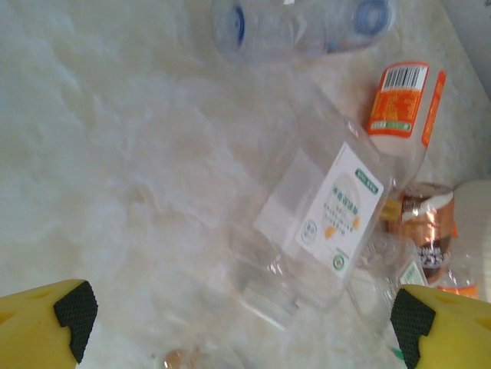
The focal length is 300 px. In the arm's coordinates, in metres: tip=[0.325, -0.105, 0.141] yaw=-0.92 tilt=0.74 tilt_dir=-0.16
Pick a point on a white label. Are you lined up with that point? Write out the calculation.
White label: at (334, 223)
Spot straight below the gripper: (135, 242)
Gap right in the picture ≈ 0.131 m
Gap up in the picture ≈ 0.012 m
Picture right, in the arm's axes = (cos(yaw), sin(yaw)) = (cos(-0.92), sin(-0.92)) = (0.606, -0.796)
Picture up, in the arm's axes = (-sin(yaw), cos(yaw)) = (0.796, 0.606)
Move = gap right * picture right + gap up * picture up = 0.131 * (0.606, -0.796) + 0.012 * (0.796, 0.606) = (0.089, -0.097) m
New position = tip + move = (0.325, -0.105) + (0.089, -0.097) = (0.414, -0.202) m
Distance to move = sqrt(0.089^2 + (-0.097)^2) = 0.132 m
Lined up (within 0.02 m)? 0.132 >= 0.02, so no
